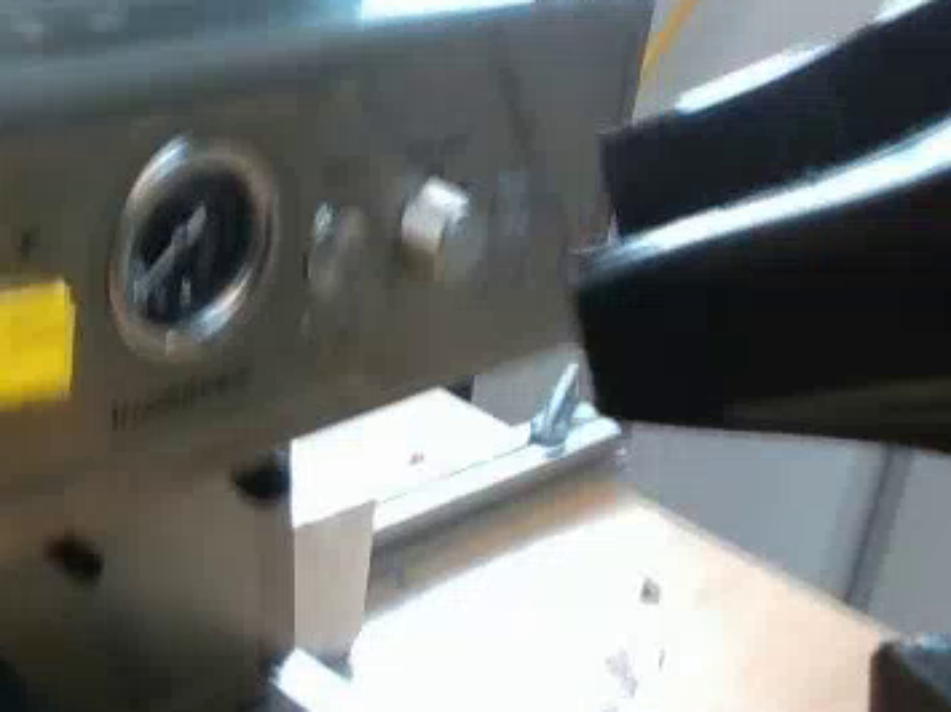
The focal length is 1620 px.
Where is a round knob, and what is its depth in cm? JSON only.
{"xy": [440, 234], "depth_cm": 37.3}
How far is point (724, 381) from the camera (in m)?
0.228
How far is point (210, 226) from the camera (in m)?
0.335
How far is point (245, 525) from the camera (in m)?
0.558
